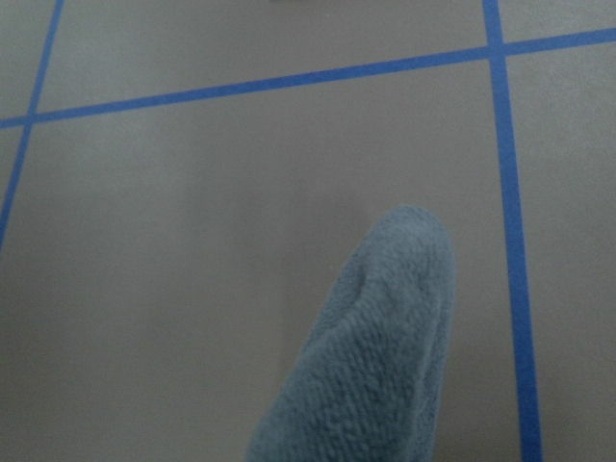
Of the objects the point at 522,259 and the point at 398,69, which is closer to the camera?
the point at 522,259

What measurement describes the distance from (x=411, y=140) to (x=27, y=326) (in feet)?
1.048

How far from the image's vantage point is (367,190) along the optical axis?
297 millimetres

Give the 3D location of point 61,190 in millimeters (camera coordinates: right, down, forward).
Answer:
(-208, -33, 373)

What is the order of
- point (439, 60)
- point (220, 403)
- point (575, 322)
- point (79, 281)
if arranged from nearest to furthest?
point (575, 322) → point (220, 403) → point (439, 60) → point (79, 281)

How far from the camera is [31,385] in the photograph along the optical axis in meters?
0.327

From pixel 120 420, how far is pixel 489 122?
12.36 inches

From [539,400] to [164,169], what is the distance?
296 mm

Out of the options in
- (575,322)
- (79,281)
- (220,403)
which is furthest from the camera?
(79,281)

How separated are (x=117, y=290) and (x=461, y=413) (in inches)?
9.74

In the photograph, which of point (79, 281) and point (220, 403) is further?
point (79, 281)

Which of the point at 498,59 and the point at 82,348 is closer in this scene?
the point at 498,59

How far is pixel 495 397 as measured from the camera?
24.2 centimetres

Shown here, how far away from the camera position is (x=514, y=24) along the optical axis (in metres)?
0.302

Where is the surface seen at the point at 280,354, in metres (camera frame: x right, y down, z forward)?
(-0.018, 0.079, 0.282)

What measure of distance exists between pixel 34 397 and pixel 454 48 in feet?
1.282

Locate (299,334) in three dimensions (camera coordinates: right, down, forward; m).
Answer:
(-0.006, 0.067, 0.282)

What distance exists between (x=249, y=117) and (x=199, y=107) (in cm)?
4.7

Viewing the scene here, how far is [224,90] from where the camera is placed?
13.99 inches

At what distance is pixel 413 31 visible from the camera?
323mm

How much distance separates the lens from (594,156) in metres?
0.264

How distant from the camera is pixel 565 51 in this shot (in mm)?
287

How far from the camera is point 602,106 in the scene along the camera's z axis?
10.66 inches
